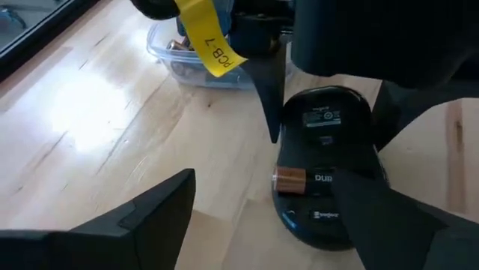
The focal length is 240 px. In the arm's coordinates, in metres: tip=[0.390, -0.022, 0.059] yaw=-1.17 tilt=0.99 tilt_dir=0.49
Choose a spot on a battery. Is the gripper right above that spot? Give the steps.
Battery: pixel (304, 182)
Spot straight below the gripper: (270, 222)
Offset right in the image: about 0.021 m
Offset up in the image: about 0.008 m
Image right, in the arm's axes = (cos(yaw), sin(yaw)) = (cos(-1.17), sin(-1.17)) = (0.390, -0.921)
Image up, in the arm's axes = (-sin(yaw), cos(yaw)) = (0.921, 0.390)
Move = offset right * image right + offset up * image up = 0.021 * (0.390, -0.921) + 0.008 * (0.921, 0.390) = (0.016, -0.016) m
New position = tip + move = (0.390, -0.022) + (0.016, -0.016) = (0.406, -0.038) m
Length of the move = sqrt(0.016^2 + (-0.016)^2) = 0.023 m
Lined up (within 0.02 m)? 0.023 >= 0.02, so no
